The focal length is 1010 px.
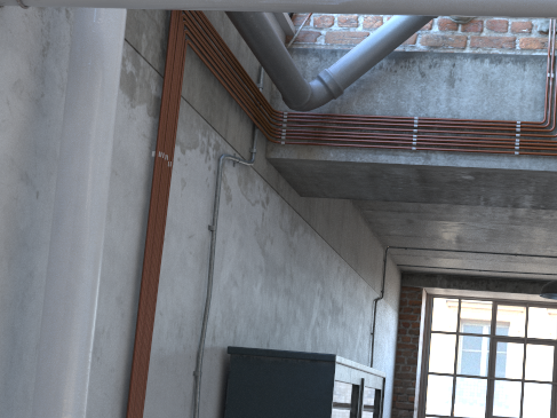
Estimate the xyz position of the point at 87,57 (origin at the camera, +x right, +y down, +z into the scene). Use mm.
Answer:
(-543, -429, 2973)

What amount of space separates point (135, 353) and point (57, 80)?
116 cm

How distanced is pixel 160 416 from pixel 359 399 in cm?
205

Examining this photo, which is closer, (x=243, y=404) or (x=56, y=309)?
(x=56, y=309)

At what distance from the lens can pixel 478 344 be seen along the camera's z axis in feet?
47.1

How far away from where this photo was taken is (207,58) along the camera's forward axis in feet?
15.2

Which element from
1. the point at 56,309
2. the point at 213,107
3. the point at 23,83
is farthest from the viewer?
the point at 213,107

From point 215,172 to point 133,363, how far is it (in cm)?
134

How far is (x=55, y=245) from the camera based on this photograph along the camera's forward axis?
9.48 ft

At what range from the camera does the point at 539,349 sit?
46.5 feet

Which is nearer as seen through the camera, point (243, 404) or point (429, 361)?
point (243, 404)

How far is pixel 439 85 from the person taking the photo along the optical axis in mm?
5799

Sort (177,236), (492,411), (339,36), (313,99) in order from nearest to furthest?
(177,236), (313,99), (339,36), (492,411)

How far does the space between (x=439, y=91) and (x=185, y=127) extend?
1.87m

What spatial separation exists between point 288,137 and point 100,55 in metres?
2.97

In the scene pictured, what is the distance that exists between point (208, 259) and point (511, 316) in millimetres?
10186

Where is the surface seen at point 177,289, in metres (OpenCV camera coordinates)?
(-0.44, 0.35, 4.50)

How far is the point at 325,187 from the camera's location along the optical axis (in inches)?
259

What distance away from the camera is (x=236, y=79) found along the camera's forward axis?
514cm

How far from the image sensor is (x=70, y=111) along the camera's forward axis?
2.96 meters

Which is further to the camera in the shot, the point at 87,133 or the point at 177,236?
the point at 177,236

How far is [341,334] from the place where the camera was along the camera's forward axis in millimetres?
9037

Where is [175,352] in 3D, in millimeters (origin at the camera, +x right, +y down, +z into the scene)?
(-455, 634, 4503)
